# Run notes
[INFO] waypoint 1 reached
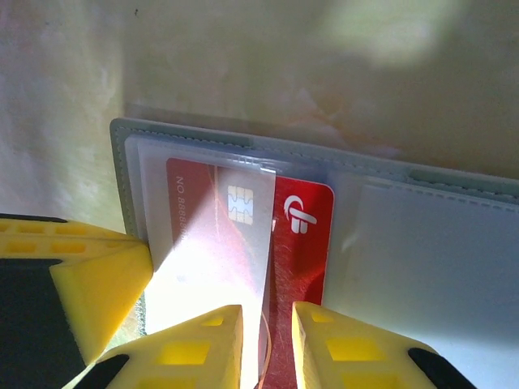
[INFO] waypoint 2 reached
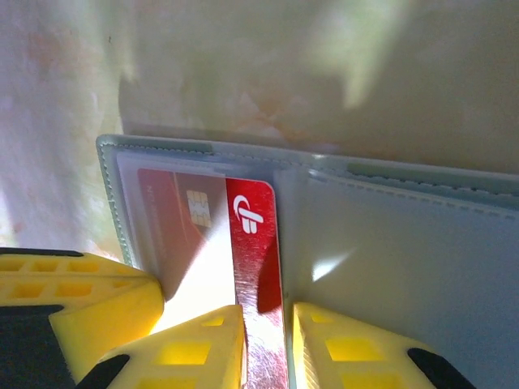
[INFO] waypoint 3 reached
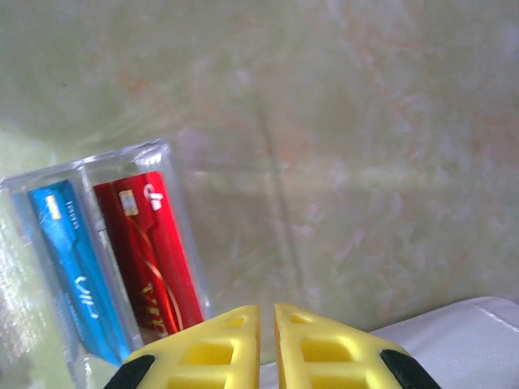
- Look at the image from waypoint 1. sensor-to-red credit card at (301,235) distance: 85 mm.
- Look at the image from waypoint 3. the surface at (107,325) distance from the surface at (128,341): 14 mm.
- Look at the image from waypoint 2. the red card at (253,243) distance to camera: 87 mm.
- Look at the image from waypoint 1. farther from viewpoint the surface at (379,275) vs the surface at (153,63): The surface at (153,63).
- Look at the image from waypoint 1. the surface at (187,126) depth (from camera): 106 mm.
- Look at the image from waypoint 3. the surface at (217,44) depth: 172 mm.
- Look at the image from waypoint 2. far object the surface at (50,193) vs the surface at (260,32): The surface at (50,193).
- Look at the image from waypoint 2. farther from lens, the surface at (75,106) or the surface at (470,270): The surface at (75,106).
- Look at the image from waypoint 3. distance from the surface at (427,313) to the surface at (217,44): 218 mm.
